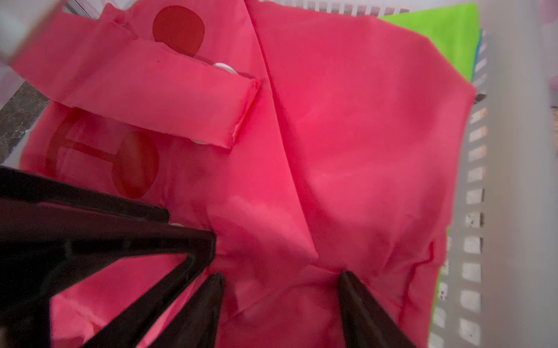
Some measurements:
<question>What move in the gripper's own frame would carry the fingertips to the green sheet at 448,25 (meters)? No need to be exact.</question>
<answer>About 0.09 m to the right, 0.11 m up and 0.07 m forward.</answer>
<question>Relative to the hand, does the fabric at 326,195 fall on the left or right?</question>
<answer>Confirmed: right.</answer>
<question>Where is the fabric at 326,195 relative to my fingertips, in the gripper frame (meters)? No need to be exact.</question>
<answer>Measured from the fingertips in the end effector's frame, the fabric at 326,195 lies 0.02 m to the right, 0.04 m up and 0.01 m forward.</answer>
